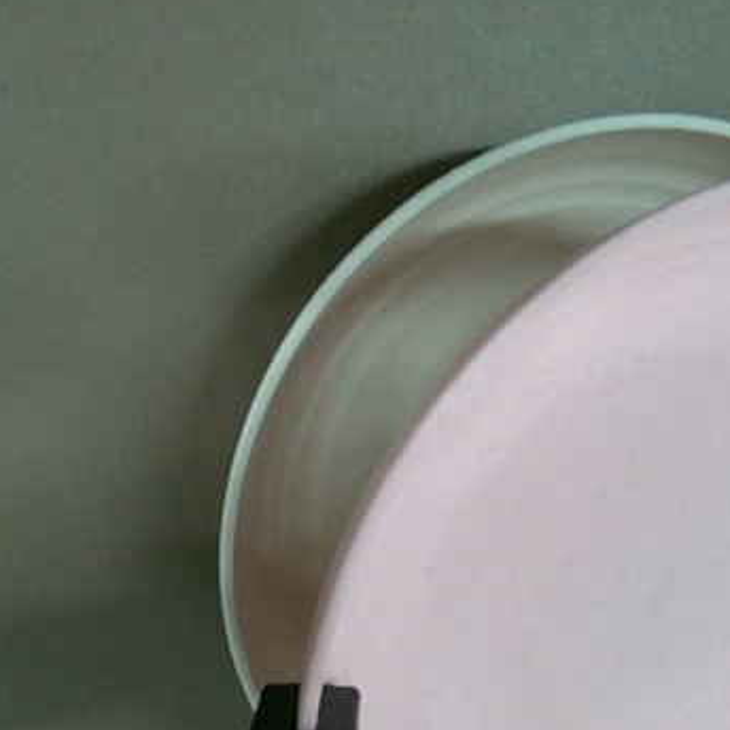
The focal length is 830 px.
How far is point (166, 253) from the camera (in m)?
0.18
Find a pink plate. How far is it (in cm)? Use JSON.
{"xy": [692, 554], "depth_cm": 18.7}
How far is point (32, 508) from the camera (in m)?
0.19
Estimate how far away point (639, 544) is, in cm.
18.1
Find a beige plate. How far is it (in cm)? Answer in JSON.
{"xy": [353, 427], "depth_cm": 19.1}
